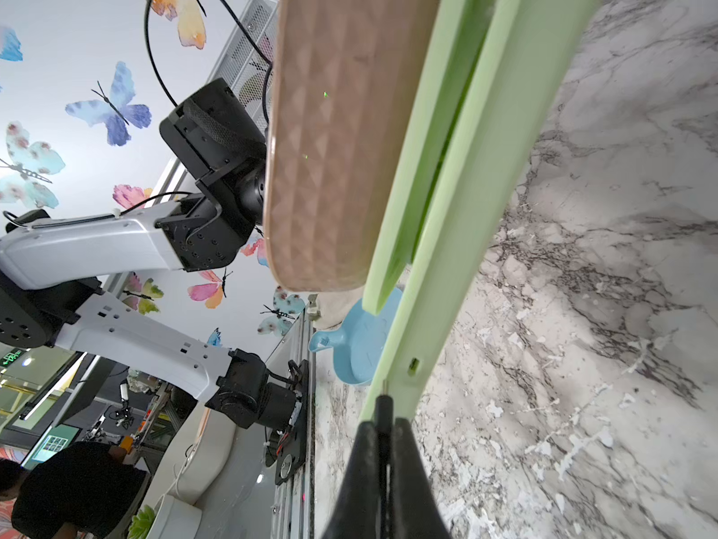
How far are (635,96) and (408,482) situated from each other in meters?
0.40

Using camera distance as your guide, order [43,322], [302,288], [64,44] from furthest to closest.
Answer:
[64,44]
[43,322]
[302,288]

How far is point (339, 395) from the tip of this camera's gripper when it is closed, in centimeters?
39.2

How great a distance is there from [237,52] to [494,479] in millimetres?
649

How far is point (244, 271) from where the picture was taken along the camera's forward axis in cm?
75.4

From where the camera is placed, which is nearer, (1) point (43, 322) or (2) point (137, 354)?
(1) point (43, 322)

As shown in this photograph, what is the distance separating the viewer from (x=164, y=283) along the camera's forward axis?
2.401 feet

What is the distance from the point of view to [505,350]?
0.27 m

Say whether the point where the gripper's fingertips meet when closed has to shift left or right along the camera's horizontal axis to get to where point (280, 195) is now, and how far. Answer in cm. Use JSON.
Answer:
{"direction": "left", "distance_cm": 3.0}

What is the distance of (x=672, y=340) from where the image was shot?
0.18 metres

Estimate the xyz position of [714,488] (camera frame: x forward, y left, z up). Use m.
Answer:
(0.139, -0.175, -0.101)

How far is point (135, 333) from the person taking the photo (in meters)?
0.41

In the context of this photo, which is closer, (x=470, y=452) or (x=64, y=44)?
(x=470, y=452)

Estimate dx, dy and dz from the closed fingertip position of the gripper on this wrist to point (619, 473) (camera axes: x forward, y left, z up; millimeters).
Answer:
(74, -147, -62)

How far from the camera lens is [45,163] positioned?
618 millimetres

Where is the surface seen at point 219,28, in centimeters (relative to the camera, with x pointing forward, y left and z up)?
(55.2, 24.8, 40.1)

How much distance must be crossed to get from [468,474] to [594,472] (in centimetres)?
9.4

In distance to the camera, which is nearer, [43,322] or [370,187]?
[370,187]

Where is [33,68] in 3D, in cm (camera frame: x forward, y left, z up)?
(55.5, 56.3, 32.6)

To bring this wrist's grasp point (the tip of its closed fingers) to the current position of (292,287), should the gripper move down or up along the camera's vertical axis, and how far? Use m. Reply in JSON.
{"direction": "up", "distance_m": 0.044}

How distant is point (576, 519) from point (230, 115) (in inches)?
13.94

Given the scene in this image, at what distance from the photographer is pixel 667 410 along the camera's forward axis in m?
0.16

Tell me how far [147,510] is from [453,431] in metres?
0.74

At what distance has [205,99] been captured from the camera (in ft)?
0.78

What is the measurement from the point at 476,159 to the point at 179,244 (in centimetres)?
30.4

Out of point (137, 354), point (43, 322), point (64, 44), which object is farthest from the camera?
point (64, 44)

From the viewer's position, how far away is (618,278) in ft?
0.71
